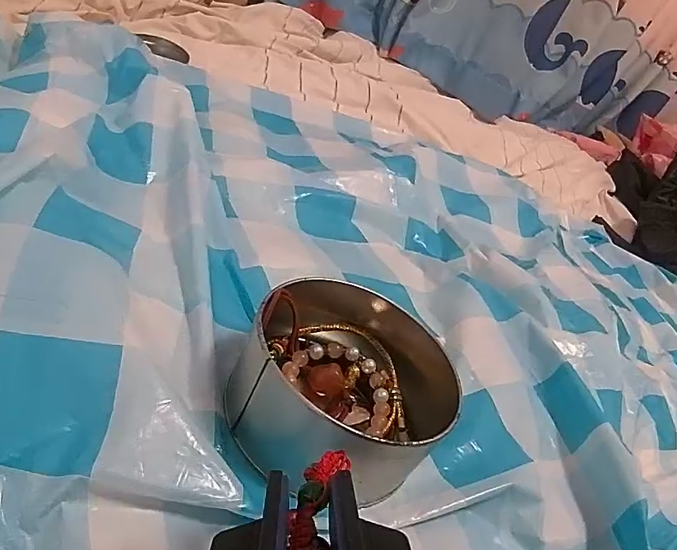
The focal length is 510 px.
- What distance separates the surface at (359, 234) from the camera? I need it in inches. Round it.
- About 16 in from the camera.
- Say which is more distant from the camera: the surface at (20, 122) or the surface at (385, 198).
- The surface at (385, 198) is further away.
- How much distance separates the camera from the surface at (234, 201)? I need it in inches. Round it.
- 14 in from the camera.
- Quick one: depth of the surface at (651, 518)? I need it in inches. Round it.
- Depth: 11 in.
